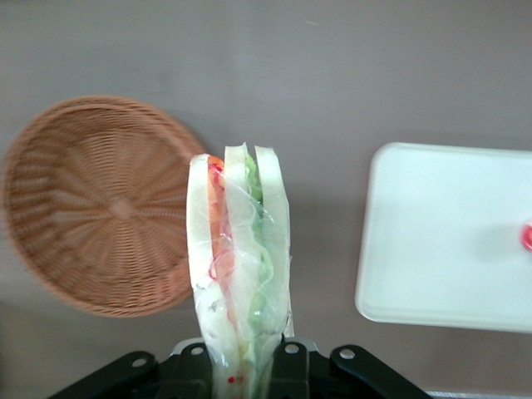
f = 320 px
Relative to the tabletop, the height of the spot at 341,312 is 0 mm.
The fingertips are 306 mm off the tabletop.
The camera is 457 mm above the tabletop.
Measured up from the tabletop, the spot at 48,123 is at 55 mm.
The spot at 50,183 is 17 mm above the tabletop.
